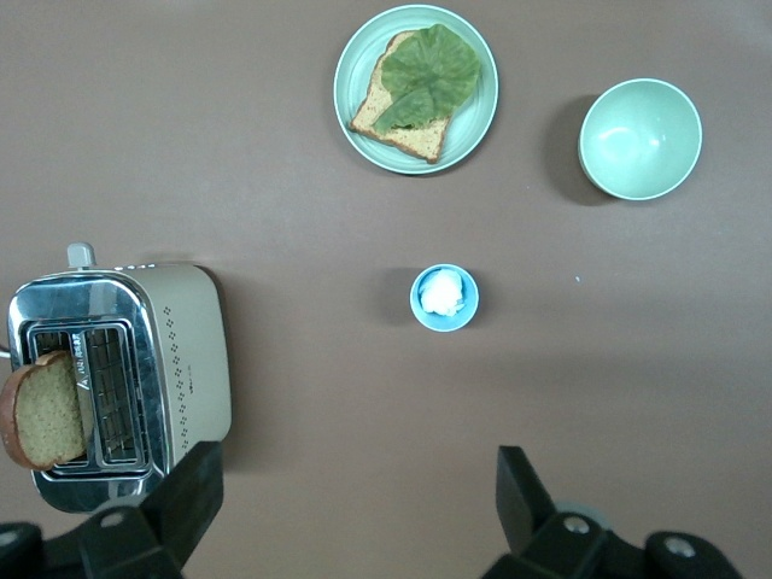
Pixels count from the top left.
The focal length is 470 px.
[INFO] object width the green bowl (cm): 13.1
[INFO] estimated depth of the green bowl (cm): 55.9
